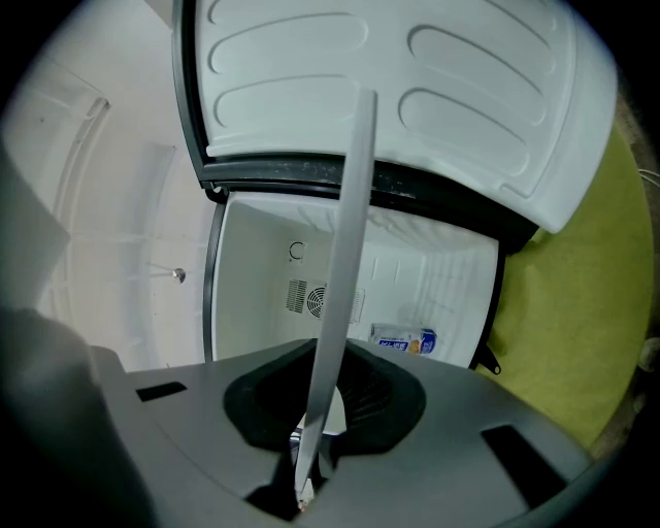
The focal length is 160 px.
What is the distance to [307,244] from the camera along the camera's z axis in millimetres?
406

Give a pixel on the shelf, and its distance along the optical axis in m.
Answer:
(340,290), 0.063 m

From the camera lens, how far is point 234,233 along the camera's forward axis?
229 millimetres

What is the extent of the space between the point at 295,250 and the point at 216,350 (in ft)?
0.946

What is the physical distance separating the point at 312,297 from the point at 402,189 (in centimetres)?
33.7

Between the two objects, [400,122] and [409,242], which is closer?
[400,122]

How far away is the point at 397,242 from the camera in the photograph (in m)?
0.302

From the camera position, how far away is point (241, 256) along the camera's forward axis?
0.849 feet

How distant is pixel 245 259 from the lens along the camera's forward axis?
27.3 centimetres

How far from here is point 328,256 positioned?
0.401m

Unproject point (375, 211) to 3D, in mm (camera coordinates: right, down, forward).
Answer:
(60, -61, 186)

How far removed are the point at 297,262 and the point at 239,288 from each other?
0.563ft

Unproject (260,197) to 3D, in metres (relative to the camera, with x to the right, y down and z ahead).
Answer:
(-0.095, -0.089, 0.202)

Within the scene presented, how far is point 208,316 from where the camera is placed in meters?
0.210

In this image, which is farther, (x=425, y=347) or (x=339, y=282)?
(x=425, y=347)

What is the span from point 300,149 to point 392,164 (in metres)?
0.084

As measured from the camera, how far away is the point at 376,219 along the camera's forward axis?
0.203 meters

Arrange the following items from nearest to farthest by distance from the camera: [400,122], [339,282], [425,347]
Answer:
[339,282] → [400,122] → [425,347]
